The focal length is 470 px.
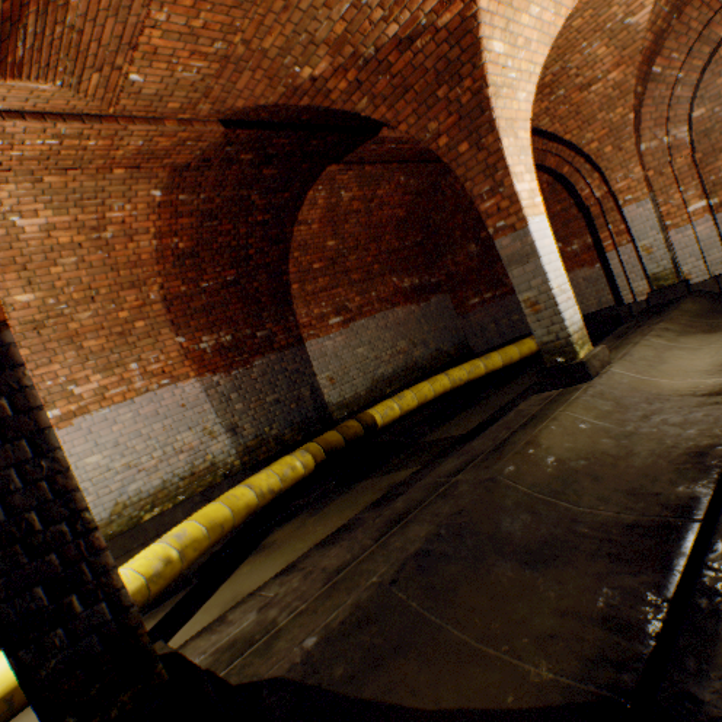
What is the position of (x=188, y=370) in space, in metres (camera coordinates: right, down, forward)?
(-2.64, 0.17, 7.49)

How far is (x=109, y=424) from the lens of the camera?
670 cm

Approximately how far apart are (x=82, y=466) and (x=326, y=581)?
4.91 m

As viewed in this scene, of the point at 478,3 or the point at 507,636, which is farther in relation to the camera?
the point at 478,3

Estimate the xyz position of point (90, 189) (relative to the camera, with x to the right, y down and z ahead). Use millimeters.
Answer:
(-3182, -2015, 5932)

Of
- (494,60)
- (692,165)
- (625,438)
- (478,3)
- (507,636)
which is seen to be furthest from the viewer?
(692,165)

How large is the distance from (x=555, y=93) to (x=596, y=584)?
7.97 m

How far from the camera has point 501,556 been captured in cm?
266

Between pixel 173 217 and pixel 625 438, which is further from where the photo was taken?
pixel 173 217

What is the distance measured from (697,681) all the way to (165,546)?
450 centimetres

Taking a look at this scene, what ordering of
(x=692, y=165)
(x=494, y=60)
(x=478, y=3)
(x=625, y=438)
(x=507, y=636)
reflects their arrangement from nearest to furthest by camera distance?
(x=507, y=636) → (x=625, y=438) → (x=478, y=3) → (x=494, y=60) → (x=692, y=165)

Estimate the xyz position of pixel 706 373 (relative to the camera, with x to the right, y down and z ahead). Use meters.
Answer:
(3.55, 0.14, 4.48)

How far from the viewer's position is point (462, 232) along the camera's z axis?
1121 cm

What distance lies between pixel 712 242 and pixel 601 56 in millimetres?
3581

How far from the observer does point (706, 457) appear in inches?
118

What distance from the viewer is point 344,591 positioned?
8.68ft

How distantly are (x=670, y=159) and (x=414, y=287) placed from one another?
553 cm

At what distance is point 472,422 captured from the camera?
23.9 ft

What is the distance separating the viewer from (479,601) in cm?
238

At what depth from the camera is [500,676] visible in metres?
1.94

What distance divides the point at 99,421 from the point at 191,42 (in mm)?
4739

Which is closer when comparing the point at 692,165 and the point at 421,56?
the point at 421,56

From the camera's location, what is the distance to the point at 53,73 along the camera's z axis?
390 centimetres
